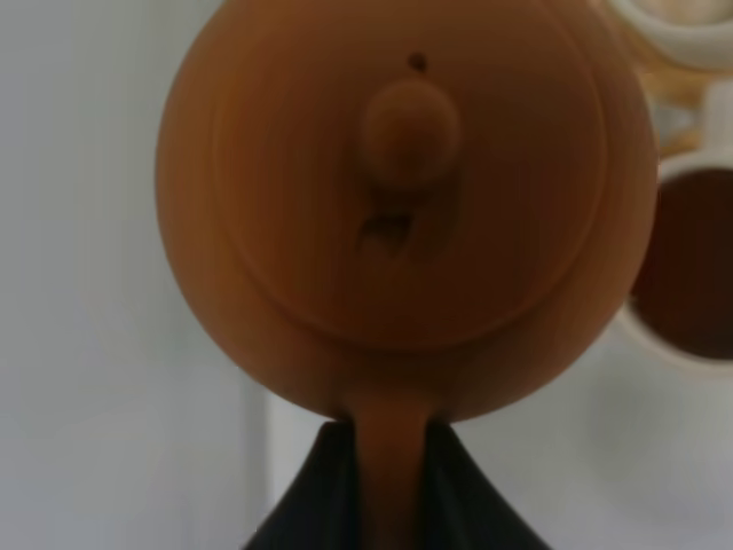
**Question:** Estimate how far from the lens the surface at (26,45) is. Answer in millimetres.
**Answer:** The surface at (26,45) sits about 338 mm away.

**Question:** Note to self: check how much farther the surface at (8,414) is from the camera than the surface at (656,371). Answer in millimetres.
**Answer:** I'd say 91 mm.

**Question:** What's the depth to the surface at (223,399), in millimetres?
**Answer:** About 354 mm.

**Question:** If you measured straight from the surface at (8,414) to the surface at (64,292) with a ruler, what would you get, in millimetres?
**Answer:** approx 60 mm

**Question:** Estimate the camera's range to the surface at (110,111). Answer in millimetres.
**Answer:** It's 341 mm away.

